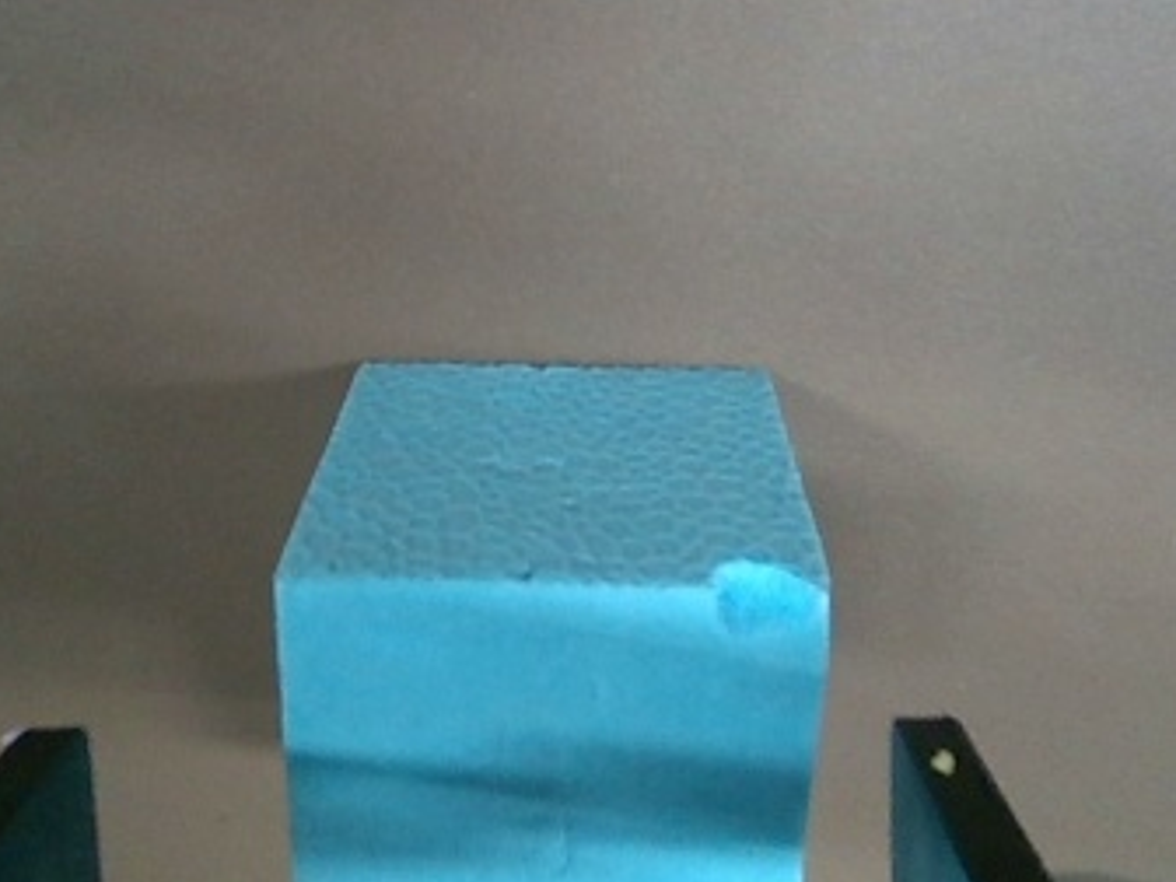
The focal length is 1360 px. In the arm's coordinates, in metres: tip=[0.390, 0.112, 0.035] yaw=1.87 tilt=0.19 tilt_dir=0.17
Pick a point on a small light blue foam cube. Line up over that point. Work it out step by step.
Small light blue foam cube: at (551, 694)
Spot straight below the gripper: (496, 739)
Gap right in the image: about 0.008 m
Gap up in the image: about 0.019 m
Image right, in the arm's axes = (cos(yaw), sin(yaw)) = (cos(1.87), sin(1.87)) = (-0.295, 0.956)
Image up, in the arm's axes = (-sin(yaw), cos(yaw)) = (-0.956, -0.295)
Move = gap right * image right + gap up * image up = 0.008 * (-0.295, 0.956) + 0.019 * (-0.956, -0.295) = (-0.021, 0.002) m
New position = tip + move = (0.390, 0.112) + (-0.021, 0.002) = (0.369, 0.114) m
Length of the move = sqrt((-0.021)^2 + 0.002^2) = 0.021 m
Lined up before the move (within 0.02 m)? 0.021 >= 0.02, so no
